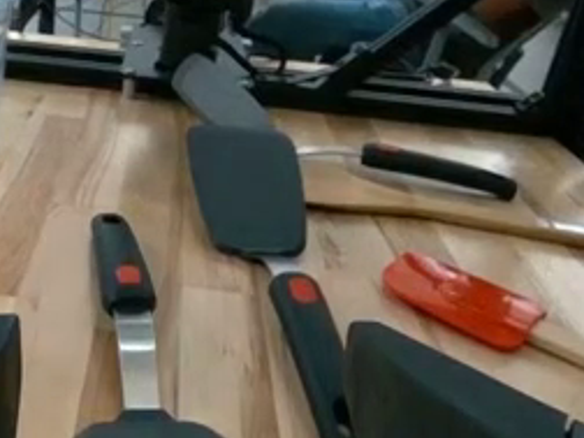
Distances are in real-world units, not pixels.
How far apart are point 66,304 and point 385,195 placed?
0.939 ft

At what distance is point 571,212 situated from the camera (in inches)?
25.48

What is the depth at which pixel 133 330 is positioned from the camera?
357mm

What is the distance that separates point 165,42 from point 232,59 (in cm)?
8.6

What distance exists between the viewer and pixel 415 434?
0.091 metres

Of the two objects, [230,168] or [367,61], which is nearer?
[230,168]

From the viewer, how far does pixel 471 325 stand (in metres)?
0.444

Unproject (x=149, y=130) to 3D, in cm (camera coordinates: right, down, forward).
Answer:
(-12.4, -7.7, 64.3)

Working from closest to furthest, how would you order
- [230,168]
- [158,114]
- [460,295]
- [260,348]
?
[260,348], [460,295], [230,168], [158,114]

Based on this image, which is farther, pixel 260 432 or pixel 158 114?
pixel 158 114

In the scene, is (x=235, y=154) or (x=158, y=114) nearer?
(x=235, y=154)

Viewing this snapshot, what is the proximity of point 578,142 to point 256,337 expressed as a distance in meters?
0.522

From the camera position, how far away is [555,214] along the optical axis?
635 mm

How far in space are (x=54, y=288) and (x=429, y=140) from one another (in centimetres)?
45.3

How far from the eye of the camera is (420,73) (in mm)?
855

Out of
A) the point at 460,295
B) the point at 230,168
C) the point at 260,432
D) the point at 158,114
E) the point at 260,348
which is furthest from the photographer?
the point at 158,114

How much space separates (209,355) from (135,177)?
0.708 feet

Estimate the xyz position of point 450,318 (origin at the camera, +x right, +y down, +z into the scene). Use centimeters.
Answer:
(8.6, 5.6, 44.8)

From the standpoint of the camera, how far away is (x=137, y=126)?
0.650 metres

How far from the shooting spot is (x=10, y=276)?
0.400 meters

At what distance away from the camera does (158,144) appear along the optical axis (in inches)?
24.33

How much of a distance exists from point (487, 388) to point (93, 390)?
27.6 cm

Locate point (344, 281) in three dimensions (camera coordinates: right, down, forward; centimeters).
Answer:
(2.9, 3.8, 47.1)
